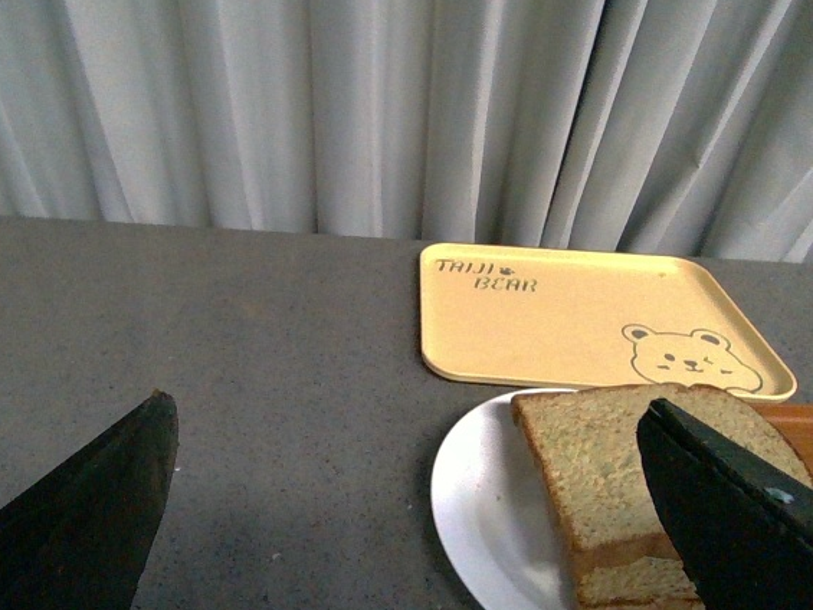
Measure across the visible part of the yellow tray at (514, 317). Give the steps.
Physical size: about 31.4 cm
Edge pixels: (421, 310), (758, 331)
Size in pixels = sqrt((758 - 421)^2 + (331 - 310)^2) = 338 px
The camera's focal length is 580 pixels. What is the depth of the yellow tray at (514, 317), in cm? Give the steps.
Distance from the camera = focal length * physical size / size in pixels = 580 * 31.4 / 338 = 53.9 cm
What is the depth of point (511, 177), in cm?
66.5
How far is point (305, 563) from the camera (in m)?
0.336
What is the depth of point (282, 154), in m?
0.660
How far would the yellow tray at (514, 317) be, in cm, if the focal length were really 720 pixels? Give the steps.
Distance from the camera = focal length * physical size / size in pixels = 720 * 31.4 / 338 = 66.9 cm
